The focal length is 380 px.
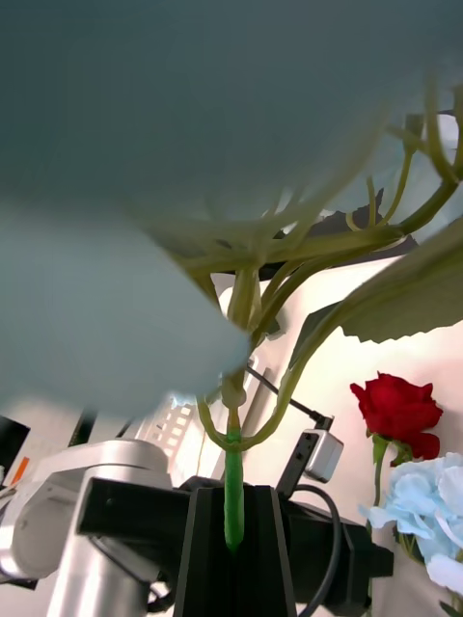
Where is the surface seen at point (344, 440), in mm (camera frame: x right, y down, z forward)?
(147, 163, 471)

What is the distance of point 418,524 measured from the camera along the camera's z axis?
0.260m

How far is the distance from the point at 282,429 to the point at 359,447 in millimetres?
164

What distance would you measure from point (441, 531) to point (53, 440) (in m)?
1.846

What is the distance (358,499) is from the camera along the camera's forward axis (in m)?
0.415

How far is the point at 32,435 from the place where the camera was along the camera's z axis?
5.642ft

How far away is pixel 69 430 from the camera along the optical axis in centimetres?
184.1

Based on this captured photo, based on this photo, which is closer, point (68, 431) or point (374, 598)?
point (374, 598)

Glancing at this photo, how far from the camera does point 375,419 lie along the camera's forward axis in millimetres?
390

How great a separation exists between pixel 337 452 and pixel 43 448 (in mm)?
1718

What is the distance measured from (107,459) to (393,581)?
0.929 feet

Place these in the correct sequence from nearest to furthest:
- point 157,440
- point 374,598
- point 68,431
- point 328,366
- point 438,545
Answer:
point 438,545
point 374,598
point 328,366
point 157,440
point 68,431

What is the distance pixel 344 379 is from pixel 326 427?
162mm

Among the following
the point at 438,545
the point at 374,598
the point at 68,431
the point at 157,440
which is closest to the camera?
the point at 438,545

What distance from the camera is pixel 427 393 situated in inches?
14.82

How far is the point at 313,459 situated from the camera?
1.099 ft

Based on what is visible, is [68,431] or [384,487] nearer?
[384,487]

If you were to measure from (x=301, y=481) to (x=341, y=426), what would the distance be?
3.71 inches

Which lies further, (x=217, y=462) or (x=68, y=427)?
(x=68, y=427)

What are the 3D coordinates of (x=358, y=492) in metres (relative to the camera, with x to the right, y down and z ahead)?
(0.147, 0.204, 0.420)

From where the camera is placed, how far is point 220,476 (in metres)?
0.642

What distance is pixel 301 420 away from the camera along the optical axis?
22.07 inches

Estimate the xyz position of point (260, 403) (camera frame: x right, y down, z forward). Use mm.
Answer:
(61, 168, 679)
